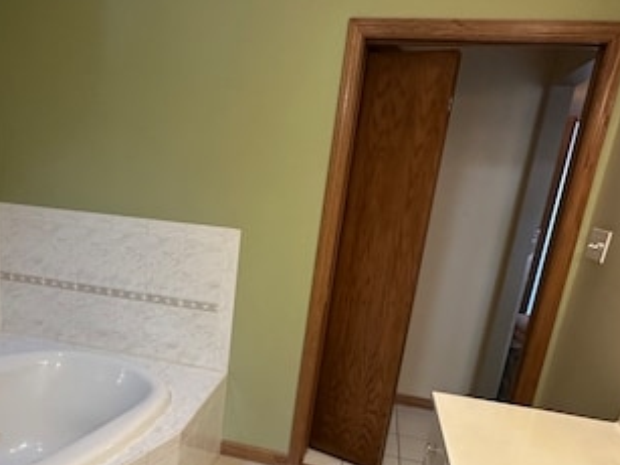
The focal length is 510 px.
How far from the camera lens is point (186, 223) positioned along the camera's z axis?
7.73 feet

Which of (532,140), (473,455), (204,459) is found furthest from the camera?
(532,140)

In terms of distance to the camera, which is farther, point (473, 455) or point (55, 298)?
point (55, 298)

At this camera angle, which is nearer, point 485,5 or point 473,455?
point 473,455

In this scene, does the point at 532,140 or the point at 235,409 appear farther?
the point at 532,140

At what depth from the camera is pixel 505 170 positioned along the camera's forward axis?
335 cm

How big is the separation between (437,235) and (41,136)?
2321 millimetres

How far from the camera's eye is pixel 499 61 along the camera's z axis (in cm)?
327

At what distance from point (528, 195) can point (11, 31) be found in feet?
9.43

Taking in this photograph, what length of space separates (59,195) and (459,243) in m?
2.33

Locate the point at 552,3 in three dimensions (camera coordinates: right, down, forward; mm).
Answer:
(810, -762, 2201)

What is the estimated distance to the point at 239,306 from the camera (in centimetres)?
237

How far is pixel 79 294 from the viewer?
2.40m

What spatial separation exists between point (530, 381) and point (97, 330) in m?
1.98

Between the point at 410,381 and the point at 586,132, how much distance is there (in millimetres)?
1879

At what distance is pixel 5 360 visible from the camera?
2007 millimetres

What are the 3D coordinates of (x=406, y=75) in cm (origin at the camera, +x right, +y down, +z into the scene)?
(37, -63, 251)

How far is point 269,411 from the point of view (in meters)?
2.39

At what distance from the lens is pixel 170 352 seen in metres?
2.38

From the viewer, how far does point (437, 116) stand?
2.48 metres

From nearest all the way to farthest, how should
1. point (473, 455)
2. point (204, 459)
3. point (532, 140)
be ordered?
point (473, 455) < point (204, 459) < point (532, 140)

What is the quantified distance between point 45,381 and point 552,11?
2.49 meters

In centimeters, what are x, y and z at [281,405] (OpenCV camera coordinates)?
(-15, 85, 239)
